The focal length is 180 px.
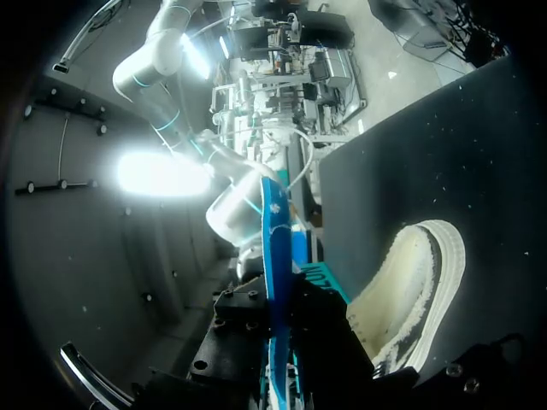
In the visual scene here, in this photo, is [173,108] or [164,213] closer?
[173,108]

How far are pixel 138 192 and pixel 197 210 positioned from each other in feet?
7.44

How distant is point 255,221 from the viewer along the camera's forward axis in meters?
0.35

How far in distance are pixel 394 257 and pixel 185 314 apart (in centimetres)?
426.8

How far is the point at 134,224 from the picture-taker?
2203 mm

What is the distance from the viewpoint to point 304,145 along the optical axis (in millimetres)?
1180

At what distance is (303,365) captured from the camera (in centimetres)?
4.8

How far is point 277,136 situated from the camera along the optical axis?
13.708 feet

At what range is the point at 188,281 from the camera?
3685mm

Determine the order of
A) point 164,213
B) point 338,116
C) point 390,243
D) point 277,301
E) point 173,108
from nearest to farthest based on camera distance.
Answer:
point 277,301
point 390,243
point 173,108
point 338,116
point 164,213

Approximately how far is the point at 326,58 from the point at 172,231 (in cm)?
390.0

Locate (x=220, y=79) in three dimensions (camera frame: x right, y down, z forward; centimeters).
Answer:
(-199.1, -449.5, 477.7)

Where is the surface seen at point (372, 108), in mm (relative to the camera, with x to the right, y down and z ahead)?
(814, -889, 1242)

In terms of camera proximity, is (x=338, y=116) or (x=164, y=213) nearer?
(x=338, y=116)

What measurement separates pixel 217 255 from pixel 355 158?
6.27 m

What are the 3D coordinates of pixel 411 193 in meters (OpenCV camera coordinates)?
(0.162, -0.021, 0.177)

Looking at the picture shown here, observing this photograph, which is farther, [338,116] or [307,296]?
[338,116]

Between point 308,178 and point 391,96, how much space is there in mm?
910

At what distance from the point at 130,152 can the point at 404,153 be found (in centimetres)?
318.2

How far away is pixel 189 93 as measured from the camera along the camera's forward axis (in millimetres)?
3621

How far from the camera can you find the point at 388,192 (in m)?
0.23

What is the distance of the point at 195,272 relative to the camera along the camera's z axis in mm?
4100

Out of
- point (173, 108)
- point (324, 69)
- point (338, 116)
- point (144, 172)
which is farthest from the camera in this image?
point (144, 172)
